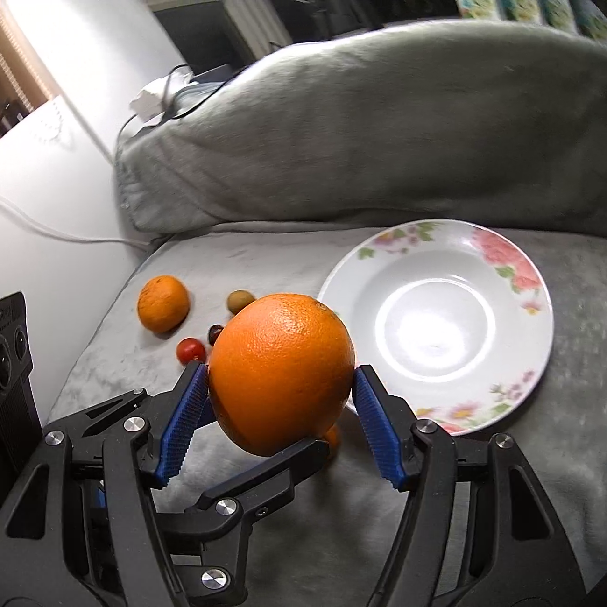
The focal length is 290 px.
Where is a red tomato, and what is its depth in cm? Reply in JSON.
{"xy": [191, 349], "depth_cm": 27.4}
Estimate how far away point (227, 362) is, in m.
0.11
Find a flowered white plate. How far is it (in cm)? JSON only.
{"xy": [445, 306], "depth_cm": 19.7}
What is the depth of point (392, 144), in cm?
20.9
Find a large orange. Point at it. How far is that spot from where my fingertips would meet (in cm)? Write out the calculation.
Where the fingertips would meet: pixel (279, 374), depth ≈ 12.9 cm
Large orange: pixel (281, 359), depth ≈ 9.9 cm
Ahead = object depth - fingertip depth = 9.9 - 12.9 = -3.0 cm
Right of the fingertips ≈ 0.0 cm
Down from the fingertips ≈ -1.4 cm
Straight-line distance = √(ahead² + right² + down²) = √((-3.0)² + 0.0² + (-1.4)²) = 3.3 cm
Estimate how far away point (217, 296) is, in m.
0.34
